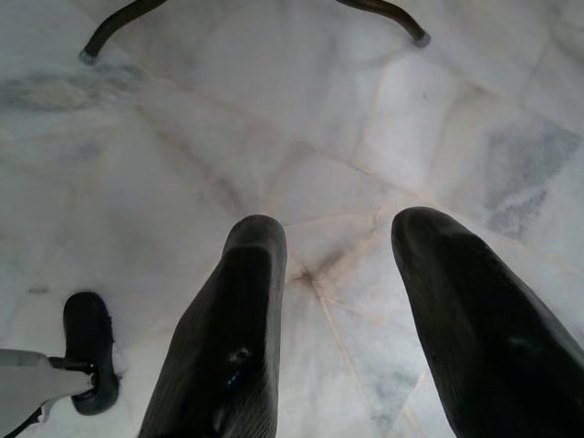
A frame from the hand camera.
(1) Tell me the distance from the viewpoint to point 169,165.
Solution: Roughly 665 mm
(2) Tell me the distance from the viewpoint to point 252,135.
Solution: Roughly 679 mm
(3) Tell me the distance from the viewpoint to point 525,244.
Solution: Roughly 689 mm
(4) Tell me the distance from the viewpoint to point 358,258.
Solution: Roughly 664 mm
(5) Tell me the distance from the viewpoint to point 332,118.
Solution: Roughly 690 mm
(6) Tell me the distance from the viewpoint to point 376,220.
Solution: Roughly 673 mm
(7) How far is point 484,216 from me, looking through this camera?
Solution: Roughly 691 mm
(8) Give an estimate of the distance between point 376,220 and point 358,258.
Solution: Roughly 78 mm
